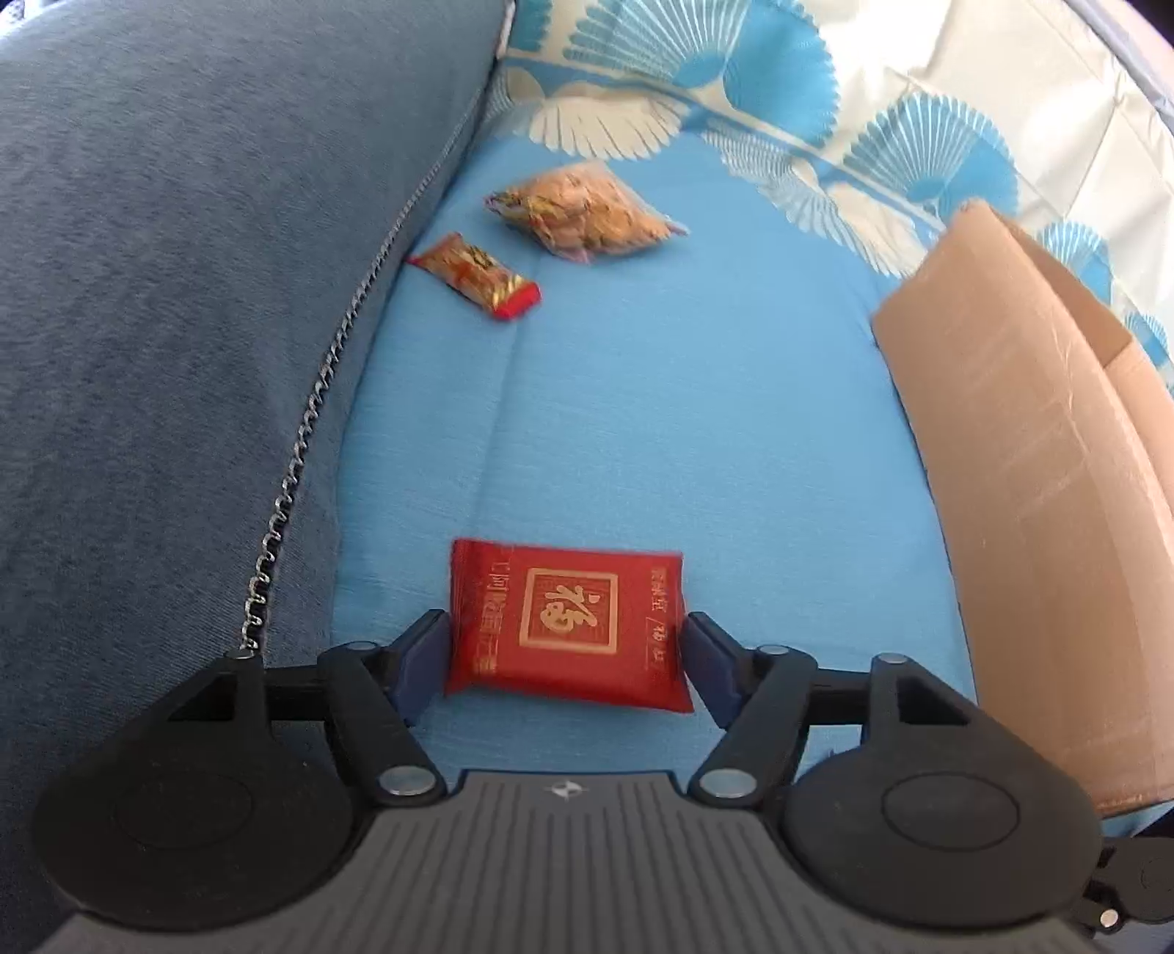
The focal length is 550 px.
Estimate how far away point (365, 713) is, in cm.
7.4
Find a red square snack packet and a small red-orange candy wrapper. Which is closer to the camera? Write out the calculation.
Red square snack packet: pixel (577, 624), depth ≈ 14.4 cm
Small red-orange candy wrapper: pixel (458, 263), depth ≈ 24.5 cm
Comparison: 14.4 < 24.5
Closer to the camera: red square snack packet
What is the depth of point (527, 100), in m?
0.394
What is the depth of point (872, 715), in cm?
6.9
